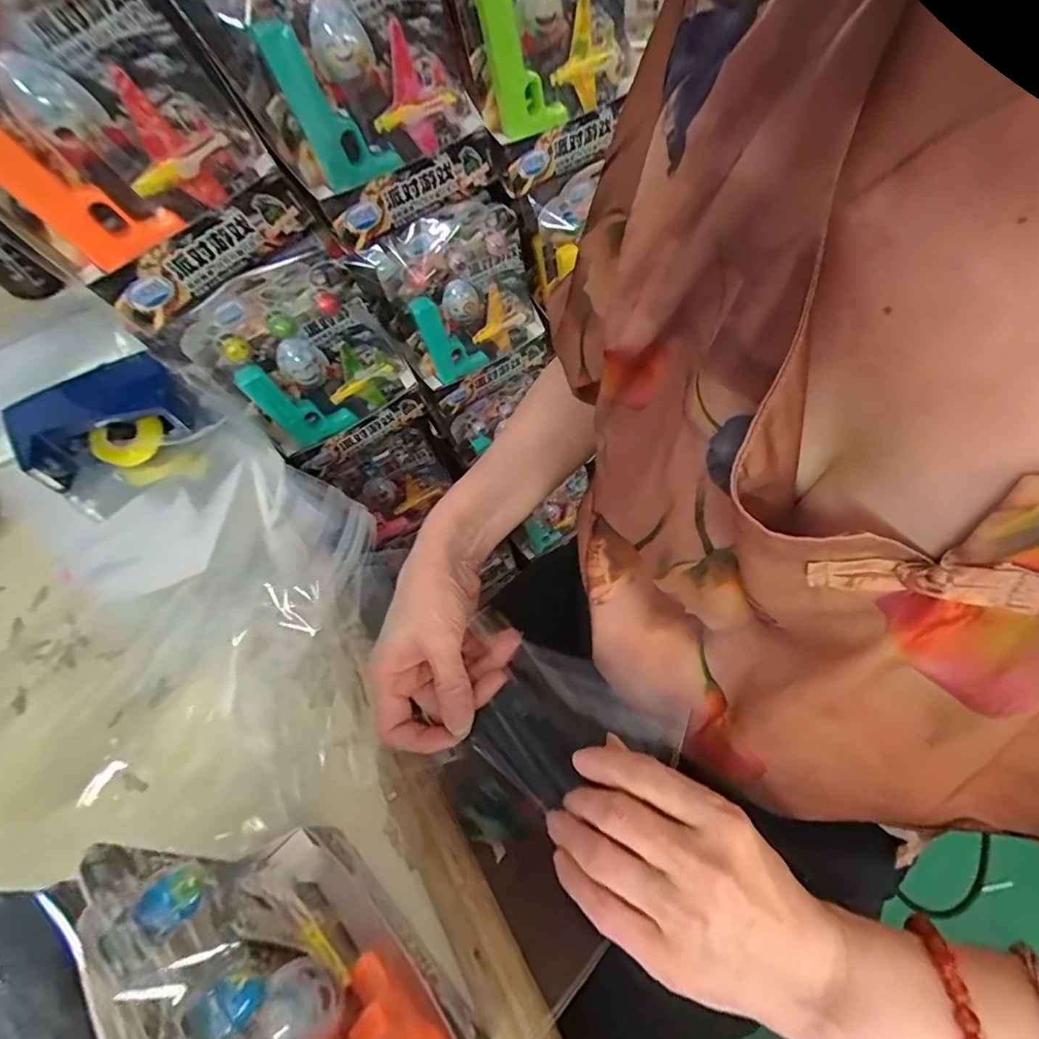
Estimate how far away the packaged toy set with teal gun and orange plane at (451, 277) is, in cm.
50.0
